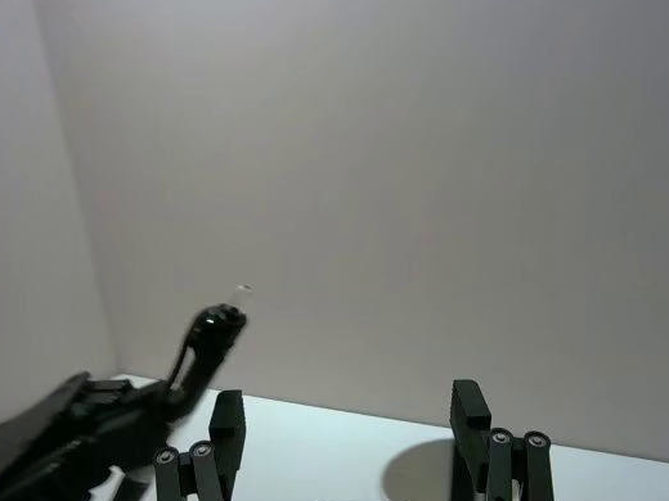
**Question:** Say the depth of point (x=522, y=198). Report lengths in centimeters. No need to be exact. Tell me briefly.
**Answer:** Seen from the camera, point (x=522, y=198) lies at a depth of 47 centimeters.

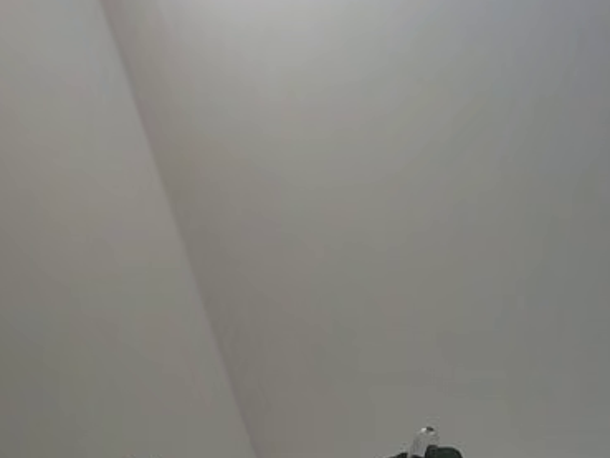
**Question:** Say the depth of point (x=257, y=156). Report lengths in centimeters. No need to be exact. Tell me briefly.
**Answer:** Seen from the camera, point (x=257, y=156) lies at a depth of 78 centimeters.

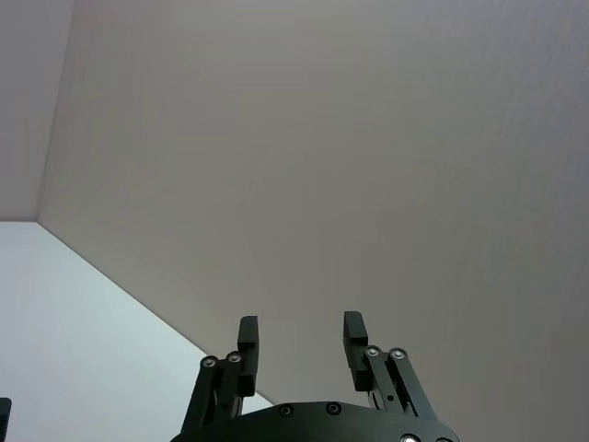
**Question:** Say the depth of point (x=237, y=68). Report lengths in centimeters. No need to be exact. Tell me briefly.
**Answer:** Seen from the camera, point (x=237, y=68) lies at a depth of 44 centimeters.

